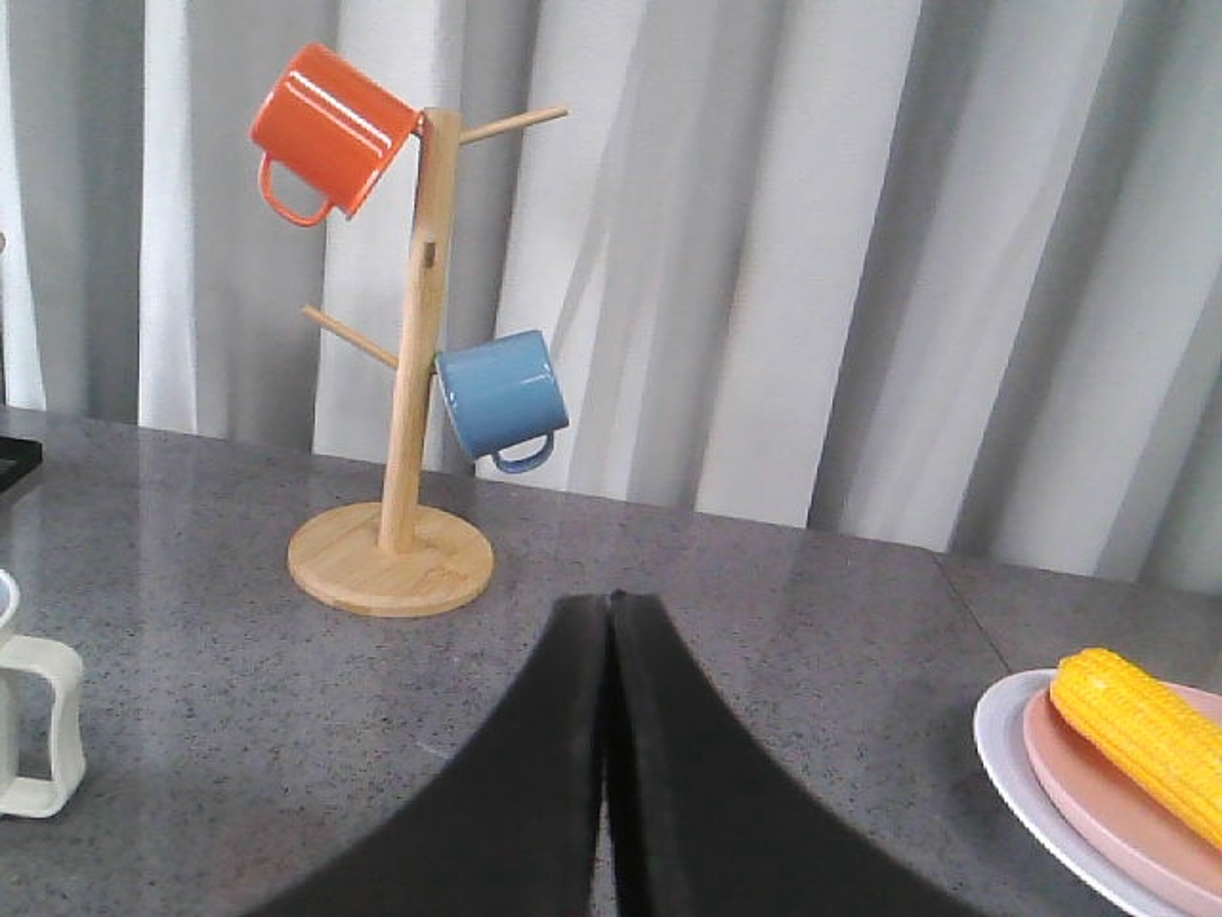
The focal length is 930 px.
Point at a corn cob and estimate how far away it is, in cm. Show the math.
Location: (1148, 730)
Edges: (1126, 772), (1183, 701)
Apparent size = √((1183 - 1126)² + (772 - 701)²) = 91 px
Actual size ≈ 4.7 cm
Distance = focal length · actual size / apparent size = 930 · 4.7 / 91 = 48.0 cm
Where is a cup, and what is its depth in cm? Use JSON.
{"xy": [329, 123], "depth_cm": 48.3}
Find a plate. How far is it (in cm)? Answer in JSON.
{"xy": [999, 711], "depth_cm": 52.3}
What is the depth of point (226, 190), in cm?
68.0
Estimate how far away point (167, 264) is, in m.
0.686
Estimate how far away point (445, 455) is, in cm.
76.1
